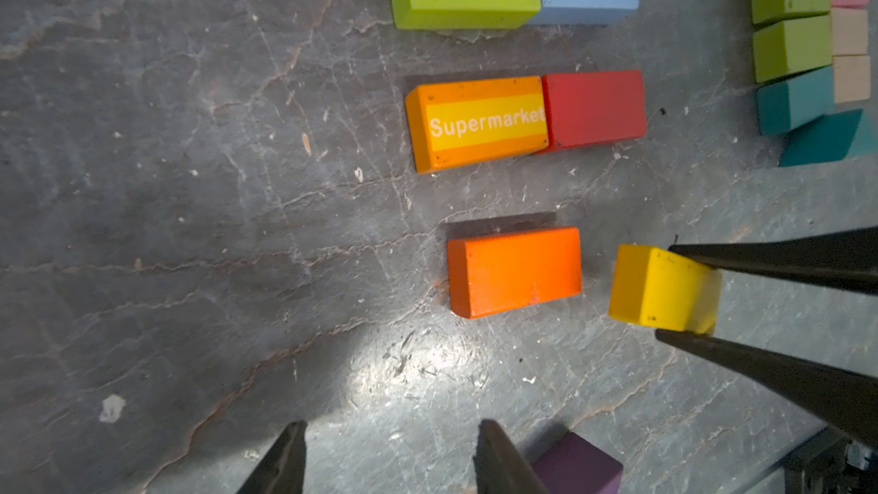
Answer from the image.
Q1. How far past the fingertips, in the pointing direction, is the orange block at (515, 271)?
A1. 0.062 m

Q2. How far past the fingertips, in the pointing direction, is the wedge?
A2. 0.033 m

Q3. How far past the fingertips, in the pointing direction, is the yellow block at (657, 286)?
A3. 0.056 m

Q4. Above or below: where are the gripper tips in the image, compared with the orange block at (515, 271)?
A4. below

